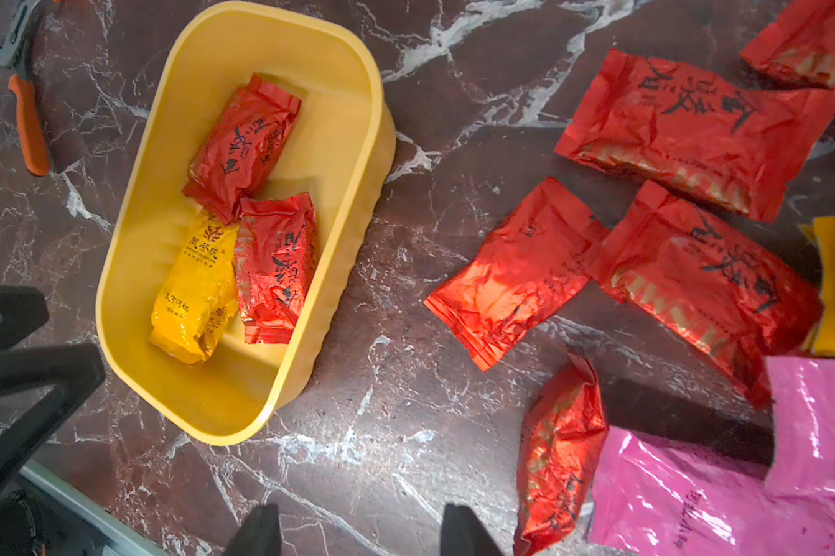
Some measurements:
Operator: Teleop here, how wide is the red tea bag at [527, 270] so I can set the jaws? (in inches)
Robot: 2.1
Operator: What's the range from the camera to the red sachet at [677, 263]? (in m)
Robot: 0.201
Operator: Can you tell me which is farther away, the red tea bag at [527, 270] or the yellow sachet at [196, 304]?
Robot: yellow sachet
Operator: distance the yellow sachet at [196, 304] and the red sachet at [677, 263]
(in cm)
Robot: 28.3
